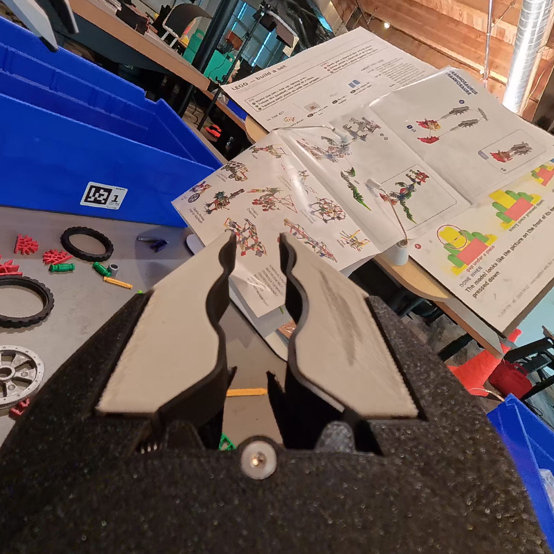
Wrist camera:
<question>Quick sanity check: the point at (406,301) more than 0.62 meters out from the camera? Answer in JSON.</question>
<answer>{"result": true}</answer>
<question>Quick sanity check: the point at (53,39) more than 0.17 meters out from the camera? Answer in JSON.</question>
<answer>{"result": true}</answer>
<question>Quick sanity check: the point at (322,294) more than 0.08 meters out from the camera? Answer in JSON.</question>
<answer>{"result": true}</answer>
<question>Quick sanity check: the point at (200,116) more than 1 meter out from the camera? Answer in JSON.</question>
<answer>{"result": true}</answer>
